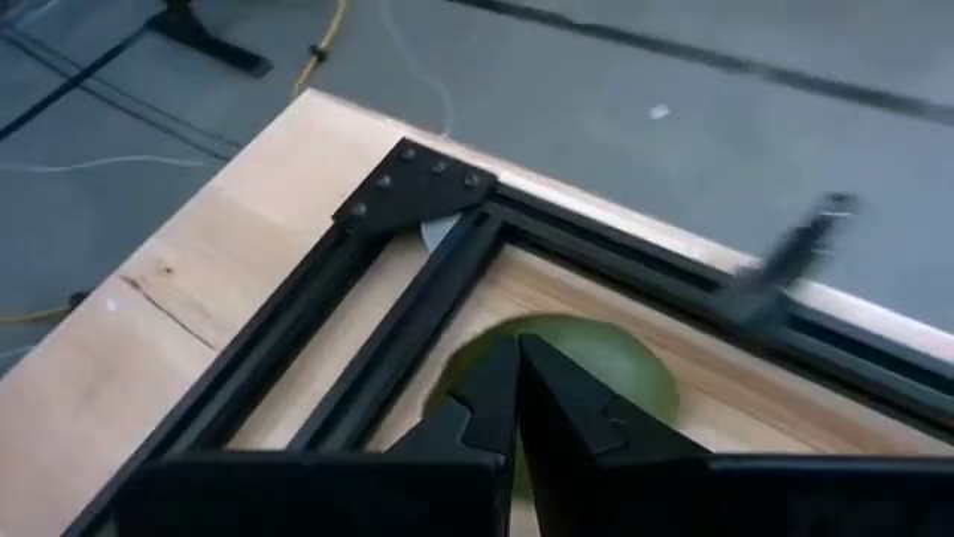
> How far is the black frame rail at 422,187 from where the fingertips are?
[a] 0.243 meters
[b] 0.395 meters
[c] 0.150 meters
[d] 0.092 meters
c
